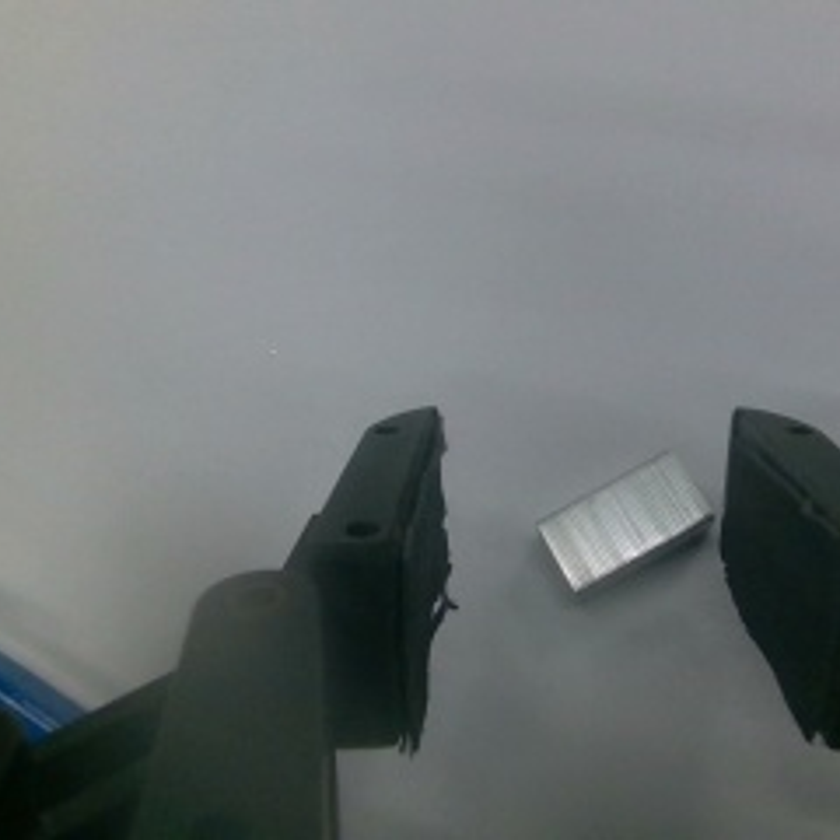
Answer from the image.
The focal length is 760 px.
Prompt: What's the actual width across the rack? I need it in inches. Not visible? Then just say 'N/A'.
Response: N/A

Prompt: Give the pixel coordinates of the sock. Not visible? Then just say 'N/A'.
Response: N/A

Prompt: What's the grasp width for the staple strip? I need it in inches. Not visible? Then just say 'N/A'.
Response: 0.5

